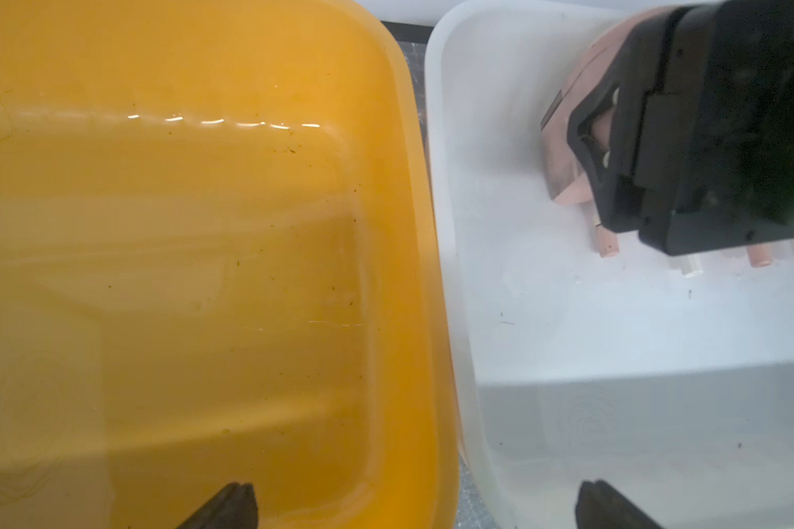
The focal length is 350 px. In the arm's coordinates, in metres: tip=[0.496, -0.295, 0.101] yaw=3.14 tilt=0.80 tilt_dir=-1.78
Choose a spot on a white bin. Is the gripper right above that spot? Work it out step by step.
White bin: at (640, 377)
Where the gripper would land: (381, 461)
Error right in the picture: about 0.161 m
Error up in the picture: about 0.040 m
Picture right, in the arm's axes = (cos(yaw), sin(yaw)) = (cos(3.14), sin(3.14)) = (-1.000, 0.002)
Picture up, in the arm's axes = (-sin(yaw), cos(yaw)) = (-0.002, -1.000)
Move = error right * picture right + error up * picture up = 0.161 * (-1.000, 0.002) + 0.040 * (-0.002, -1.000) = (-0.161, -0.040) m
New position = tip + move = (0.496, -0.295) + (-0.161, -0.040) = (0.335, -0.335) m
Distance to move = sqrt((-0.161)^2 + (-0.040)^2) = 0.166 m
Lined up (within 0.02 m)? 0.166 >= 0.02, so no
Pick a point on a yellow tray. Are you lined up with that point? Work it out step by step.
Yellow tray: at (184, 312)
Where the gripper would land: (381, 461)
Error right in the picture: about -0.101 m
Error up in the picture: about 0.068 m
Picture right, in the arm's axes = (cos(yaw), sin(yaw)) = (cos(3.14), sin(3.14)) = (-1.000, 0.002)
Picture up, in the arm's axes = (-sin(yaw), cos(yaw)) = (-0.002, -1.000)
Move = error right * picture right + error up * picture up = -0.101 * (-1.000, 0.002) + 0.068 * (-0.002, -1.000) = (0.101, -0.068) m
New position = tip + move = (0.496, -0.295) + (0.101, -0.068) = (0.597, -0.363) m
Distance to move = sqrt(0.101^2 + (-0.068)^2) = 0.122 m
Lined up (within 0.02 m)? 0.122 >= 0.02, so no
